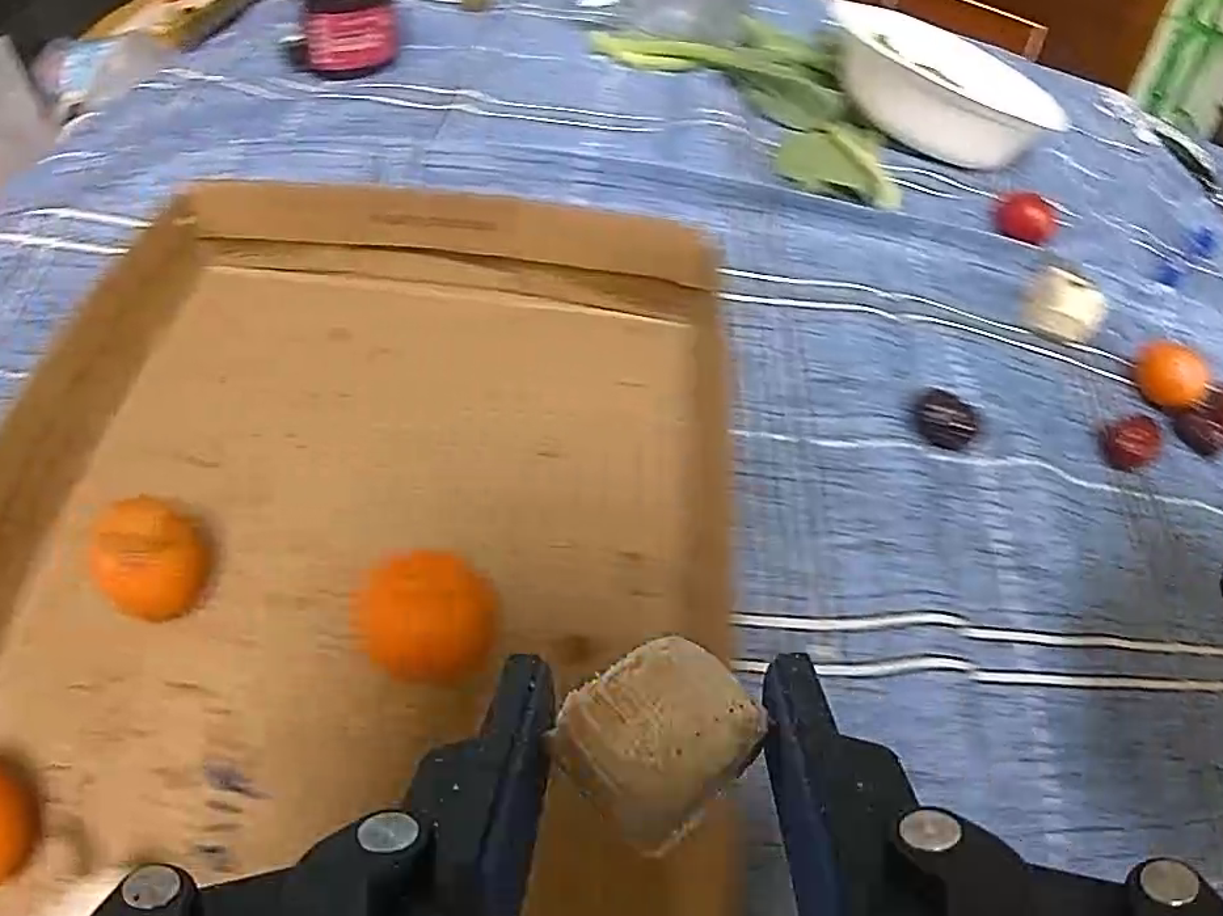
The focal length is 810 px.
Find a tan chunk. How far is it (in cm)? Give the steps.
Position in the image: (652, 739)
Endpoints: (591, 798), (726, 667)
Span in pixels = √((726 − 591)² + (798 − 667)²) = 188 px
Real span ≈ 2.5 cm
Depth = focal length × real span / span in pixels = 810 × 2.5 / 188 = 10.8 cm
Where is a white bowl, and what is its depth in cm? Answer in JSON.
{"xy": [914, 76], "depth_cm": 37.1}
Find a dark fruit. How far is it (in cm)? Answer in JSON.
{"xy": [1133, 443], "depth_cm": 28.0}
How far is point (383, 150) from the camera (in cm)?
30.5
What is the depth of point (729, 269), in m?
0.322
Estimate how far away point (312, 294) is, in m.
0.273
